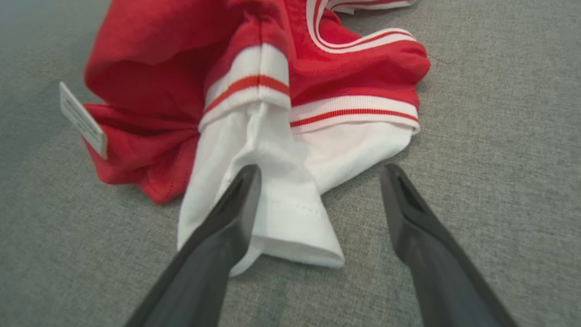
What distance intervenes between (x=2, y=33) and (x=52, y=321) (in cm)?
35.3

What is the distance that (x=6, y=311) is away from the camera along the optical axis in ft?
0.43

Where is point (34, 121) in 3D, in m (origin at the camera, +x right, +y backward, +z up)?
(-0.170, -0.204, 0.028)

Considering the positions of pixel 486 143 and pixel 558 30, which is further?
pixel 558 30

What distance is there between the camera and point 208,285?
0.236 ft

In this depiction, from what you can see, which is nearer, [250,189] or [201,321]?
[201,321]

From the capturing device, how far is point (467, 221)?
11.0cm

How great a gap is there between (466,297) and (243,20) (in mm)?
106

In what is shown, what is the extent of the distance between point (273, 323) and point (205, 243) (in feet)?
0.16

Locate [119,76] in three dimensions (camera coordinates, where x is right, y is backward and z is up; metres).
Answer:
(-0.061, -0.109, 0.031)

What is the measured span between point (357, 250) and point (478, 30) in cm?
16.2

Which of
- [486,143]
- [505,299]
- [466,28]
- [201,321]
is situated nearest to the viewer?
[201,321]

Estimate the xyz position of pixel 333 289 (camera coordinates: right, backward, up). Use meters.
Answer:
(0.015, -0.108, -0.044)

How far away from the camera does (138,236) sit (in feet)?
0.45

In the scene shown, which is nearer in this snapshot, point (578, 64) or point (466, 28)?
point (578, 64)

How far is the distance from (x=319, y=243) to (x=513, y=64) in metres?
0.15

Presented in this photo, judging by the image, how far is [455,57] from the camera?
0.533 feet

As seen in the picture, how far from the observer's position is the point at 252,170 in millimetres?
104

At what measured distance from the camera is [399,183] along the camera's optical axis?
93 mm

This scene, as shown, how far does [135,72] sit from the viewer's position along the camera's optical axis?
11.0cm

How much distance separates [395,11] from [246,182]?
17.8 centimetres

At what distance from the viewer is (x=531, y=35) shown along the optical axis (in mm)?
165

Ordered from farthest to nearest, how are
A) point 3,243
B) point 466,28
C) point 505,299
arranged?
point 466,28 > point 3,243 > point 505,299
